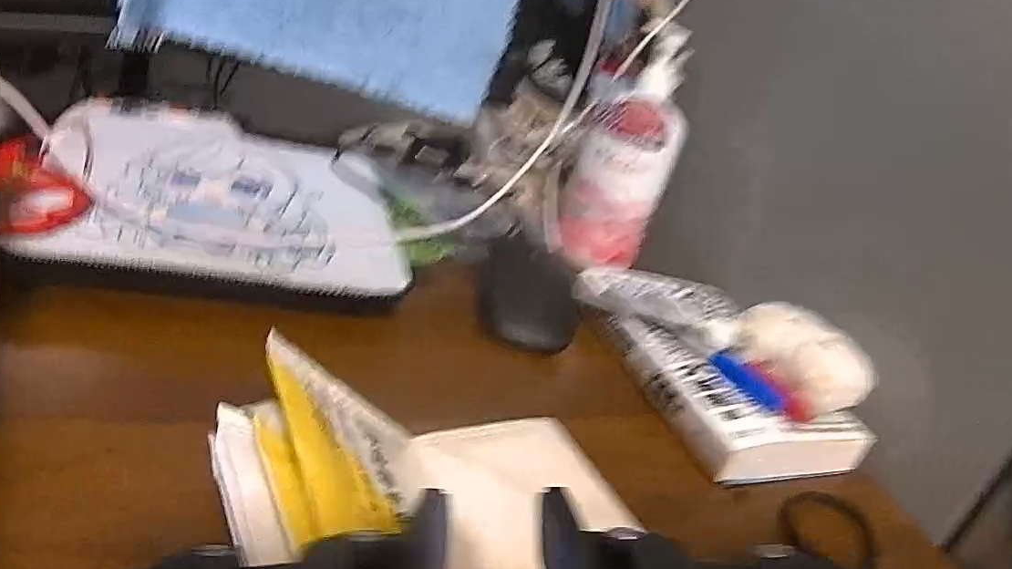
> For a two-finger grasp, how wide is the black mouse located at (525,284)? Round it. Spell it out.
Six centimetres
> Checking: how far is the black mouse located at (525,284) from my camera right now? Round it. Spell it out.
Forty-one centimetres
